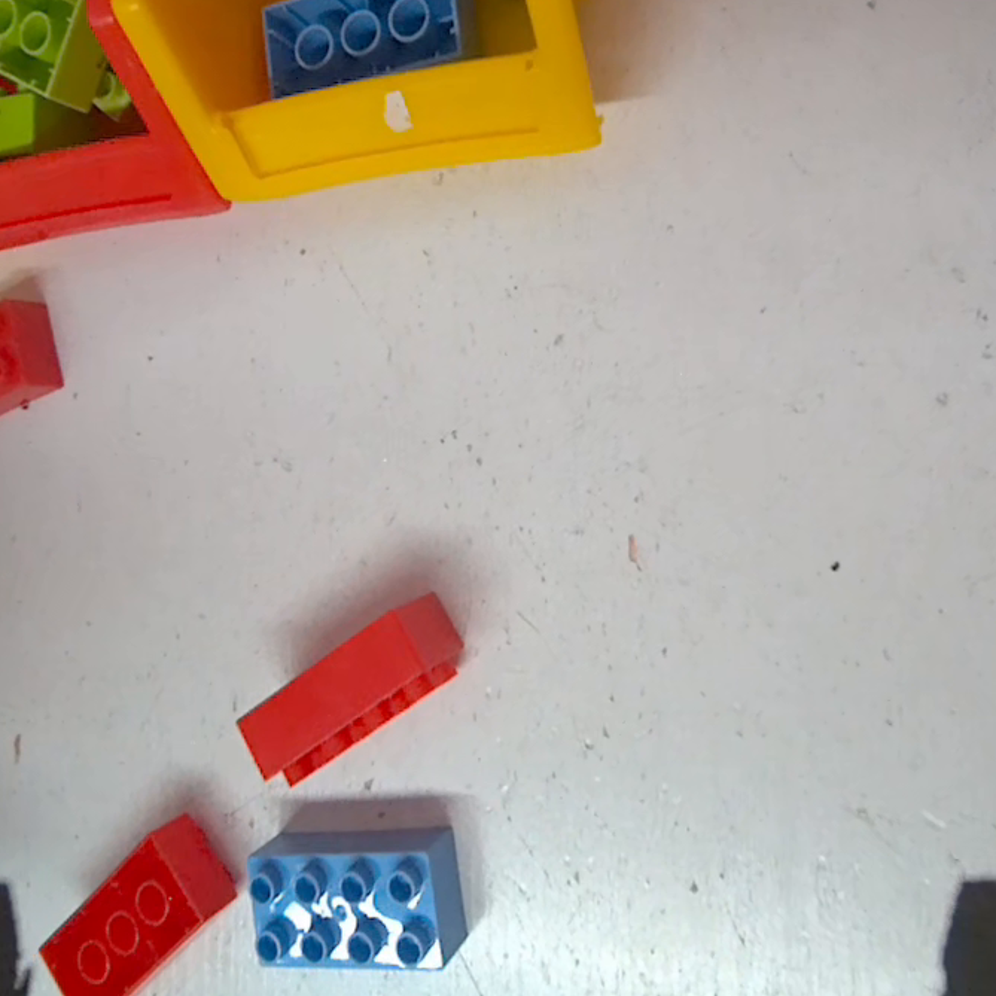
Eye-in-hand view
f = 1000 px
> Project the centers of the stray blue brick near 350,895 and the red lego near 171,888 onto the image's horizontal axis. Which end of the resulting interval, right or left, comes from the red lego near 171,888?
left
> If I exchange the positions of the red lego near 171,888 and the stray blue brick near 350,895, which way does the red lego near 171,888 travel in this photo, right or left?
right
